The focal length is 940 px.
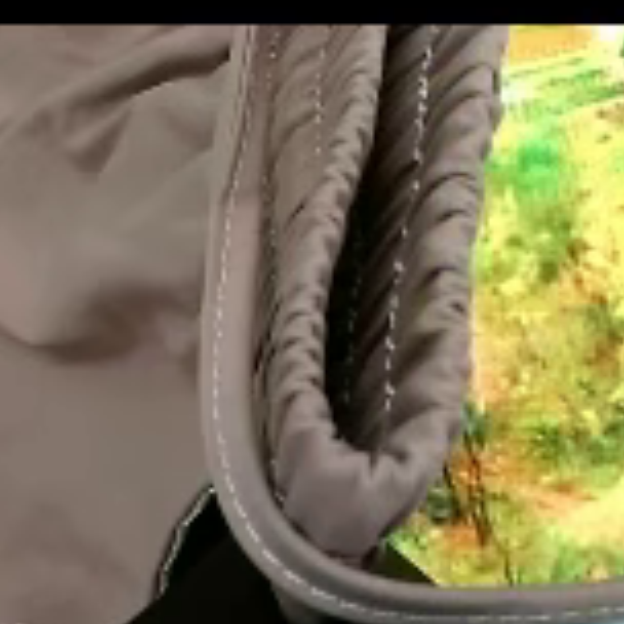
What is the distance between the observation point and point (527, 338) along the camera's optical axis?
0.305m

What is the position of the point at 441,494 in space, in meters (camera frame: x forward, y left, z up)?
(0.310, -0.043, -0.061)

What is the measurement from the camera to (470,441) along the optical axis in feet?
1.011

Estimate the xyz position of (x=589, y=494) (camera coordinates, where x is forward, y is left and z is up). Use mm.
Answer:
(301, -90, -59)

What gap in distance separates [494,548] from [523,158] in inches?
5.00

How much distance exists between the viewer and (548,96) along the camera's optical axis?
0.308m

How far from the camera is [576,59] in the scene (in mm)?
307

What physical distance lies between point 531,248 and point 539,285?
12 millimetres

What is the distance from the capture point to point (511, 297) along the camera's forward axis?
306 millimetres

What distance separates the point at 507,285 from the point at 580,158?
0.045m

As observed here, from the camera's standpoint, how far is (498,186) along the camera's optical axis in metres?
0.309

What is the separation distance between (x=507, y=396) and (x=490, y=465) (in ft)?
0.078

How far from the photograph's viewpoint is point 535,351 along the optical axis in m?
0.304

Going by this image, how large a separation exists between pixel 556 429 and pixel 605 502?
29 millimetres

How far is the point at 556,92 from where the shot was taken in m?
0.307

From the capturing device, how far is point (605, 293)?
302 millimetres

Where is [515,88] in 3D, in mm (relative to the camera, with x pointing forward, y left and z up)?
(309, -64, 70)

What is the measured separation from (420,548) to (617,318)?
0.098 metres
